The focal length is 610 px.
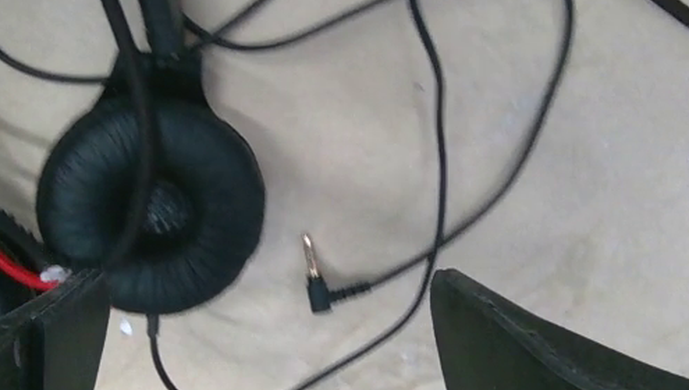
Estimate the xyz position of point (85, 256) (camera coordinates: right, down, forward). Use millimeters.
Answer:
(-75, 18, 166)

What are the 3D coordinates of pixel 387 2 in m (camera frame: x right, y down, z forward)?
(0.013, -0.061, 0.196)

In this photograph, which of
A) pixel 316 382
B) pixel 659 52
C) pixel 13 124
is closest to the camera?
pixel 13 124

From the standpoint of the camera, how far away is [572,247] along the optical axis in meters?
0.236

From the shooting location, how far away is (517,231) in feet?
0.756

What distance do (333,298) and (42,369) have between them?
132 mm

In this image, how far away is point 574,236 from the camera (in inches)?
9.21

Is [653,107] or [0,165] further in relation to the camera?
[653,107]

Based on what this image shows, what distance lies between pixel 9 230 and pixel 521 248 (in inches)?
7.08

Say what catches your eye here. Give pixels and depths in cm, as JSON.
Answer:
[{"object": "cup", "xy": [152, 204], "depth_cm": 17.2}, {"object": "loose jack plug", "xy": [313, 273], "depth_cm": 22.0}]

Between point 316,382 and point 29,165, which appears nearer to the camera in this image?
point 29,165

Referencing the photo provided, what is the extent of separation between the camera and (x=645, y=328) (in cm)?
25.2

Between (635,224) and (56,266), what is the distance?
203 millimetres

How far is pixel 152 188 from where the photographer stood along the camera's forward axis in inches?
6.41

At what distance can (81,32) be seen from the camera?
18.5cm

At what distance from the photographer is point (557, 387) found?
0.087 m

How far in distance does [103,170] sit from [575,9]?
6.12 inches

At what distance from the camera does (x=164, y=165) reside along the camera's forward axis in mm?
168
